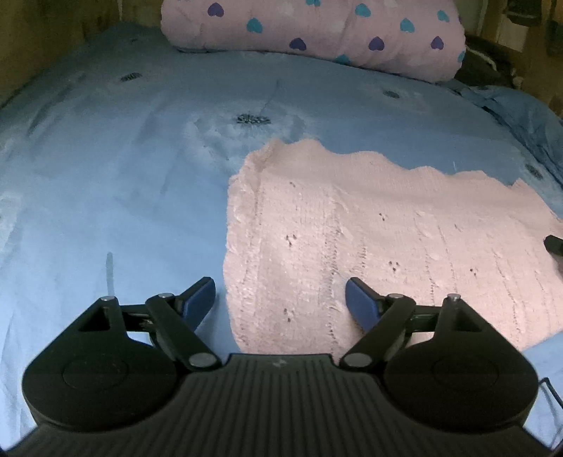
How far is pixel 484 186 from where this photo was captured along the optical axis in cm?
26.6

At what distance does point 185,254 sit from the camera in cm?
19.7

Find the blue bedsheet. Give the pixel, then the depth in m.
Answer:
(123,175), 0.252 m

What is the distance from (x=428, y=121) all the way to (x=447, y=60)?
409mm

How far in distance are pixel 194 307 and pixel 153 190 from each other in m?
0.172

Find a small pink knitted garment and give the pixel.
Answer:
[369, 239]

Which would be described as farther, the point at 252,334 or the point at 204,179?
the point at 204,179

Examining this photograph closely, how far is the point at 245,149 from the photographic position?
29.0 centimetres

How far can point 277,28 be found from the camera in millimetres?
530

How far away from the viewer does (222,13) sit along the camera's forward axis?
1.632 feet

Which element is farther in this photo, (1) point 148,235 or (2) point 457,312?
(1) point 148,235

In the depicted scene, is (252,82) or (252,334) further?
(252,82)

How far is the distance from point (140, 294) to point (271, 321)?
0.363 ft

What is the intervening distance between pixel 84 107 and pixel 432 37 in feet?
2.866

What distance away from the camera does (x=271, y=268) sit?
5.86 inches

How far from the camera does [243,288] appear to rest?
0.140 metres

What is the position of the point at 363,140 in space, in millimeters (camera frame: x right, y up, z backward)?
(107, 103, -323)

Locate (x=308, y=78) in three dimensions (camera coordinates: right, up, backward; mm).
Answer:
(50, 269, -449)

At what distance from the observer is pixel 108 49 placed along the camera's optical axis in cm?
56.1
